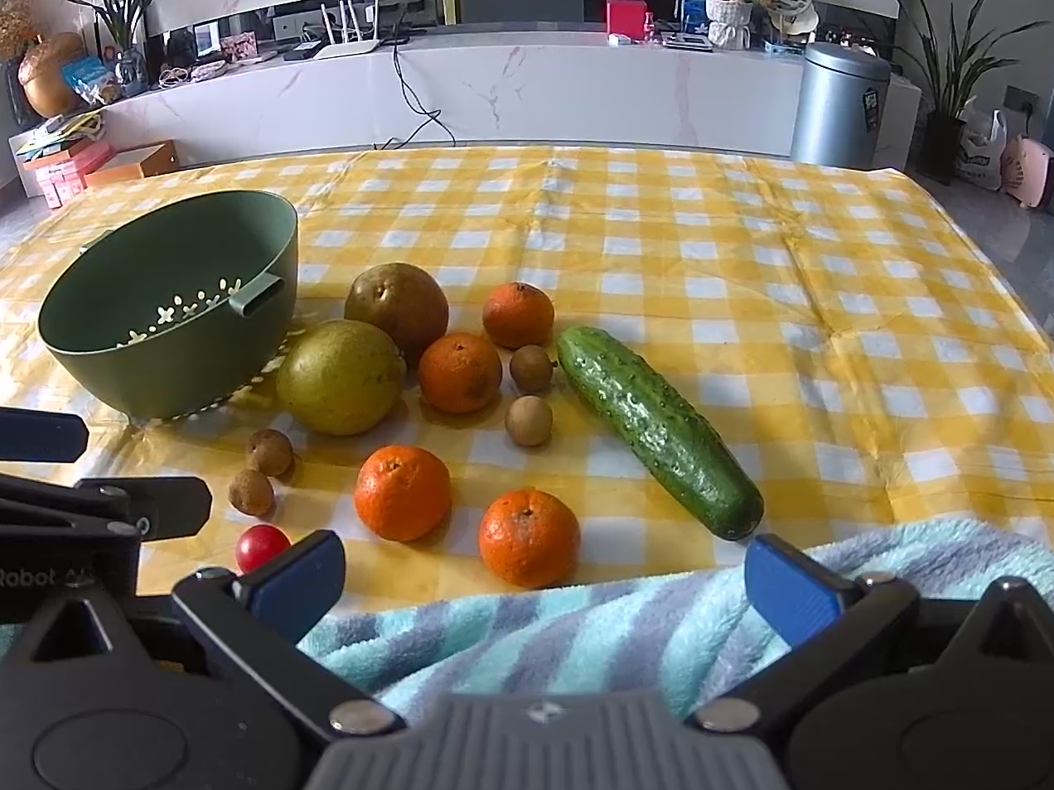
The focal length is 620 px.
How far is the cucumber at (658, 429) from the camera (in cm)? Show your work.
True size: about 3.6 cm
Endpoints: (634, 452), (688, 404)
Apparent size = sqrt((688 - 634)^2 + (452 - 404)^2) = 72 px
Distance = focal length * true size / apparent size = 620 * 3.6 / 72 = 31.0 cm
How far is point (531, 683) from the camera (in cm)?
16.4
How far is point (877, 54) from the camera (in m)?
1.628
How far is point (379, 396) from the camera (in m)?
0.314
